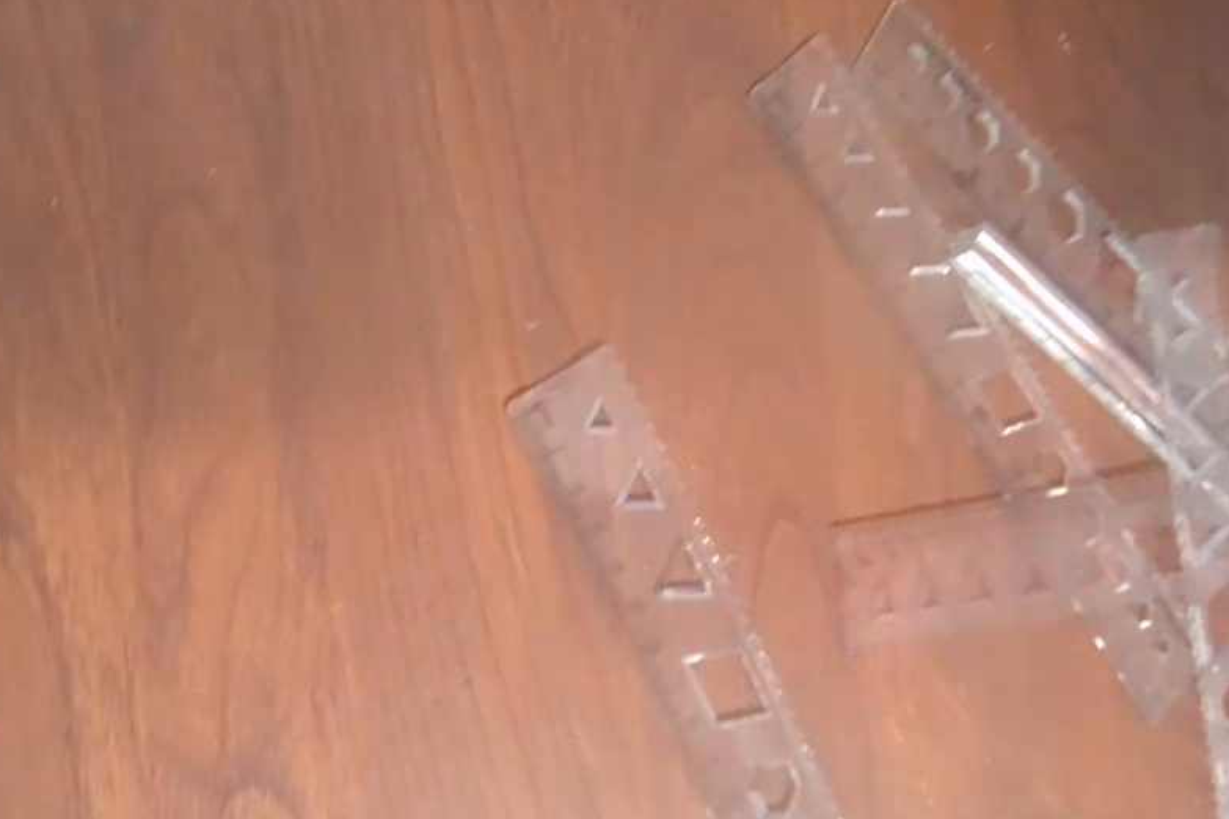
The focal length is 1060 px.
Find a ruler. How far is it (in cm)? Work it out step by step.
Position in the image: (584, 429)
Edge pixels: (659, 709), (767, 655)
Span in pixels = √((767 − 659)² + (709 − 655)²) = 121 px
Real span ≈ 3.0 cm
Depth = focal length × real span / span in pixels = 1060 × 3.0 / 121 = 26.3 cm
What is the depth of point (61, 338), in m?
0.213
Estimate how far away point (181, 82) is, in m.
0.226
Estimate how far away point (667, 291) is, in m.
0.265
